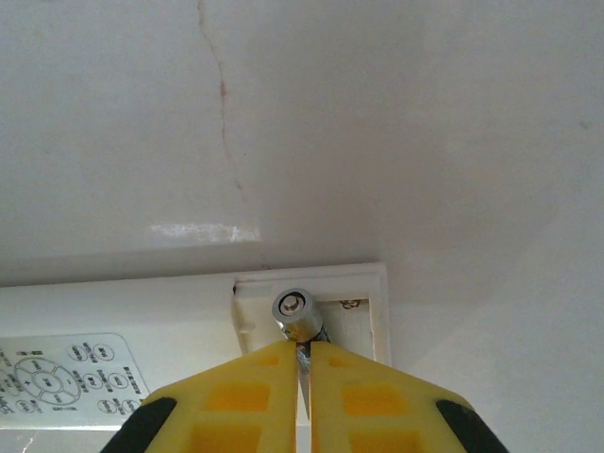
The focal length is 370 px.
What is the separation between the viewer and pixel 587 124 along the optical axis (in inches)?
3.03

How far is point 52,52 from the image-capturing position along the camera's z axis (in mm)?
83

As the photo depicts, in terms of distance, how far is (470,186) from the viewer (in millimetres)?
86

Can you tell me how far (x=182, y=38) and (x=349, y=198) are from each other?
51mm

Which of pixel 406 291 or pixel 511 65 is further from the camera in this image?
pixel 406 291

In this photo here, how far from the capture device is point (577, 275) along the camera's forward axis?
0.305 feet

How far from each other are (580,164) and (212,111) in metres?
0.083

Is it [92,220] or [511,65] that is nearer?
[511,65]

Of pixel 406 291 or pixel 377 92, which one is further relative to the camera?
pixel 406 291

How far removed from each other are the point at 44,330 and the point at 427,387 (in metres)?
0.099

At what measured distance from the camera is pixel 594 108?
75mm

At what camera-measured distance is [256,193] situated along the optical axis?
9.3 cm

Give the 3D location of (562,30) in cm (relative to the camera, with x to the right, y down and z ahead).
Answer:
(5.0, -3.7, 7.0)

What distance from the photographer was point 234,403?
70 millimetres

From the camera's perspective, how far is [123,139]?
3.57 inches

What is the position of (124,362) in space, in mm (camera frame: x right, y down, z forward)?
(-49, 38, 102)

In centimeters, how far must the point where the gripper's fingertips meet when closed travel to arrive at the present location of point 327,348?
1.2

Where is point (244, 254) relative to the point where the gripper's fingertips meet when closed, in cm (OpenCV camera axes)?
(-1.7, -2.6, 0.8)

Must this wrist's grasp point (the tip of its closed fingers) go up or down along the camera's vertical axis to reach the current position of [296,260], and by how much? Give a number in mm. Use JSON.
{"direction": "up", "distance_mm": 24}

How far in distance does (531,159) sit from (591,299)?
1.73 inches

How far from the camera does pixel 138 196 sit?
9.8 cm

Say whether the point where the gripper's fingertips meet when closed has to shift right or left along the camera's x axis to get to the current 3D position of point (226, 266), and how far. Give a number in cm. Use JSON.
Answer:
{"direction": "left", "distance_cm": 2.2}

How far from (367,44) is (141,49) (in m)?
0.049

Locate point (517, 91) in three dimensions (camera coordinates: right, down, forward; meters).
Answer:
(0.045, -0.028, 0.076)
